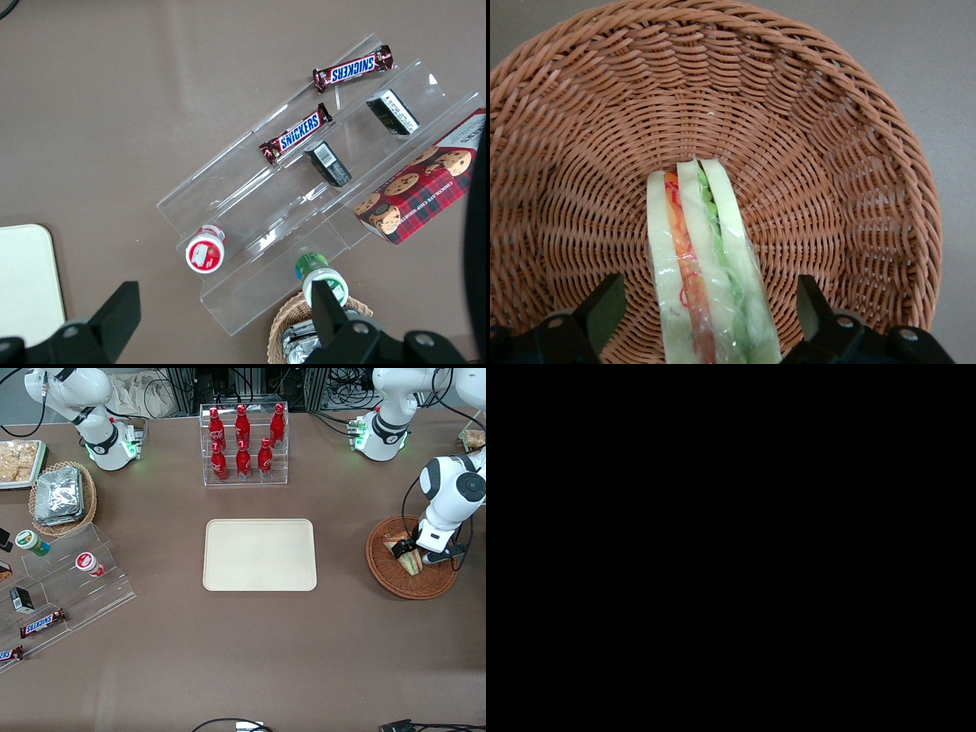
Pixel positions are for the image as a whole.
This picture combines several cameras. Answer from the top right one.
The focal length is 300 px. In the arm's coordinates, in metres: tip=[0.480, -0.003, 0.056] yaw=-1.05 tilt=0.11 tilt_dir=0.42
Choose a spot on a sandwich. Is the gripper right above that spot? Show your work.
Sandwich: at (706, 259)
Where the gripper would land: (712, 280)
Gap right in the image ≈ -0.002 m
Gap up in the image ≈ 0.016 m
Image right, in the arm's axes = (cos(yaw), sin(yaw)) = (cos(-1.05), sin(-1.05)) = (0.498, -0.867)
Image up, in the arm's axes = (-sin(yaw), cos(yaw)) = (0.867, 0.498)
Move = gap right · image right + gap up · image up = -0.002 · (0.498, -0.867) + 0.016 · (0.867, 0.498) = (0.013, 0.010) m
Goal = tip + move = (0.480, -0.003) + (0.013, 0.010) = (0.493, 0.007) m
Length of the move = √(0.013² + 0.010²) = 0.016 m
Lined up (within 0.02 m)? 0.016 < 0.02, so yes
